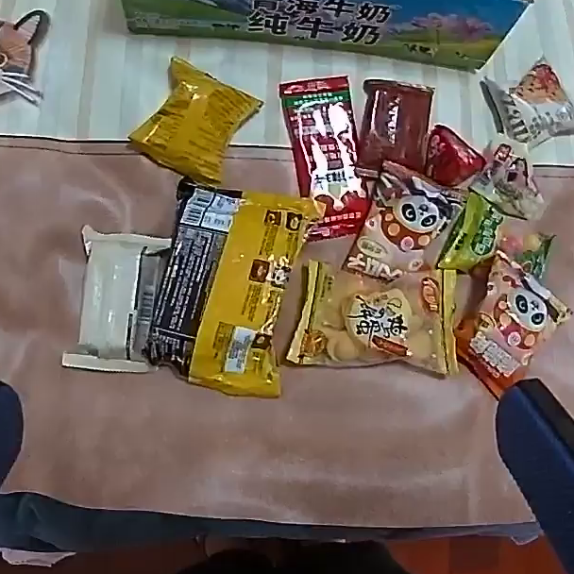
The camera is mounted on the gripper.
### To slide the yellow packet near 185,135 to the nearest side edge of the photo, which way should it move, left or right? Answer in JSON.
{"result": "left"}

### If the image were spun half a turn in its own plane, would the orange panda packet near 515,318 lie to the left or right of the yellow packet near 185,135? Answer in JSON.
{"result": "left"}

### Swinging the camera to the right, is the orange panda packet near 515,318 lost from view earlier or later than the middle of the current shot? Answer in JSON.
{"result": "later"}

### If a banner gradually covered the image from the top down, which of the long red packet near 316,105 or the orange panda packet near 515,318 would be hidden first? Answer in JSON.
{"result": "the long red packet"}

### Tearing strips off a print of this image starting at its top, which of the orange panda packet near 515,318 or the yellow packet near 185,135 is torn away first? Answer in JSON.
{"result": "the yellow packet"}

